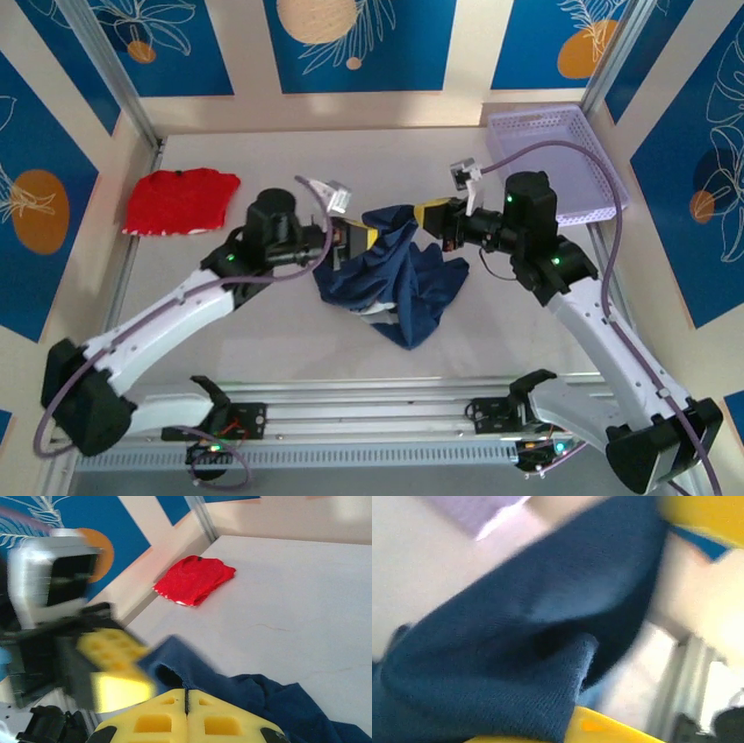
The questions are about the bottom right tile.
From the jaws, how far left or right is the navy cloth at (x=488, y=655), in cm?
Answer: 1.9 cm left.
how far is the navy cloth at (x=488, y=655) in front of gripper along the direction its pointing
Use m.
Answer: 0.009 m.
